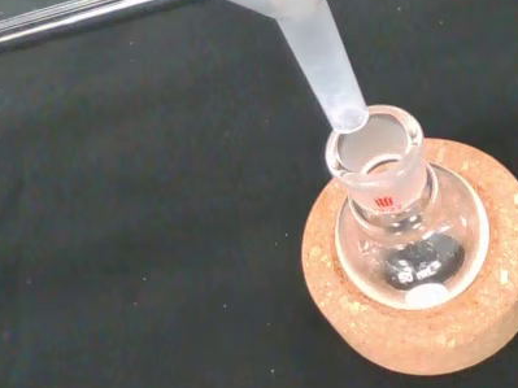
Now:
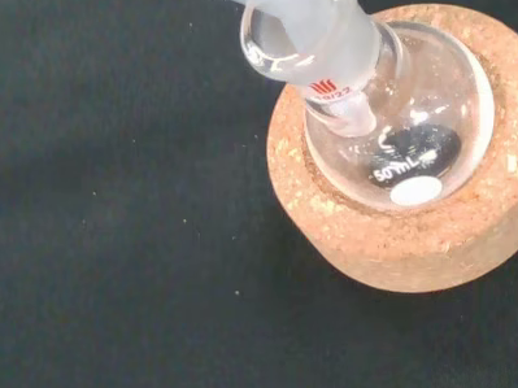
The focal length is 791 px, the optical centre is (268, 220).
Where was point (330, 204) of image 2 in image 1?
[356, 304]
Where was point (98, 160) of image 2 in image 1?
[147, 249]
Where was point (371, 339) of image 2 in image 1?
out of view
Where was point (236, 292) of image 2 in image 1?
[272, 371]
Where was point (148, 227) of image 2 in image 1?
[193, 310]
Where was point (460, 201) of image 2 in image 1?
[462, 306]
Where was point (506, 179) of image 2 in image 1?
[500, 290]
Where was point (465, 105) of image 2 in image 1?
[466, 227]
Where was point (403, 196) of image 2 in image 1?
[415, 300]
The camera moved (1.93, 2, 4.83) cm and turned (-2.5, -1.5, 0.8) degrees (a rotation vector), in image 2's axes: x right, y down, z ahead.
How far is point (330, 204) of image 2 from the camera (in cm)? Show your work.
Same point in image 1: (356, 304)
Lens distortion: small
Corrected for the turn = (356, 304) rotated by (2.5, 1.5, -0.8) degrees = (378, 268)
Parallax in y = 268 - 204 = 64 px
Pixels from centre = 268 - 220 = 48 px
Depth = (focal length * move down - pixels from centre * move ahead) / parallax = (791 * 2 - 48 * 4.83) / 64 = (1582 - 231.84) / 64 = 1350.16 / 64 = 21.1 cm
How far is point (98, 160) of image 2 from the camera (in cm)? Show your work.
Same point in image 1: (147, 249)
Lens distortion: small
Corrected for the turn = (147, 249) rotated by (2.5, 1.5, -0.8) degrees = (168, 216)
Parallax in x = 168 - 98 = 70 px
Pixels from centre = 168 - 268 = -100 px
Depth = (focal length * move right - pixels from centre * move ahead) / parallax = (791 * 1.93 - (-100) * 4.83) / 70 = (1526.63 - (-483)) / 70 = 2009.63 / 70 = 28.7 cm
